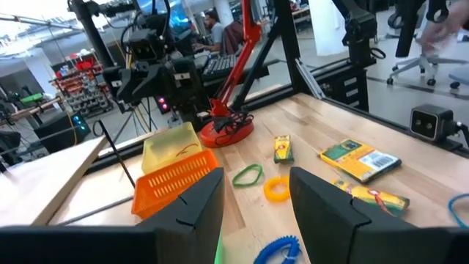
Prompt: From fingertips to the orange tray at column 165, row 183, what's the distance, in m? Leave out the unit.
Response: 0.39

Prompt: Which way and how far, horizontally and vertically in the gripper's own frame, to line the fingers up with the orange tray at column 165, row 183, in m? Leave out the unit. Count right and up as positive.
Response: [-0.15, -0.19]

